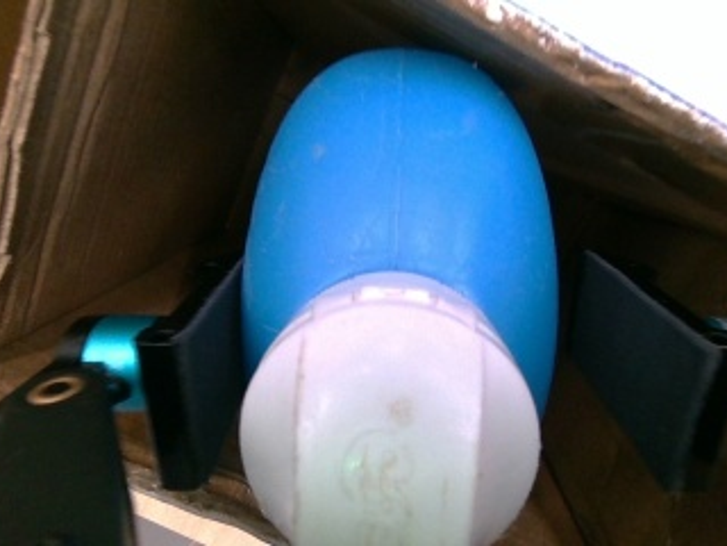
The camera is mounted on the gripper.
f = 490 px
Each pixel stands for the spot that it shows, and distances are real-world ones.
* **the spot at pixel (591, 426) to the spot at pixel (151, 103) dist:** 15.3 cm.
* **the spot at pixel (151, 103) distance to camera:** 11.6 cm.
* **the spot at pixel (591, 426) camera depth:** 15.1 cm.
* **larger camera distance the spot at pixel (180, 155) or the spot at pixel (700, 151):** The spot at pixel (180, 155).
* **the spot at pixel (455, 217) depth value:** 7.3 cm.
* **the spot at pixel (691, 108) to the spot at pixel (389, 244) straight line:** 4.6 cm.
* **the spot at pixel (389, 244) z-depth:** 7.1 cm.
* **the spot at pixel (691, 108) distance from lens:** 6.7 cm.
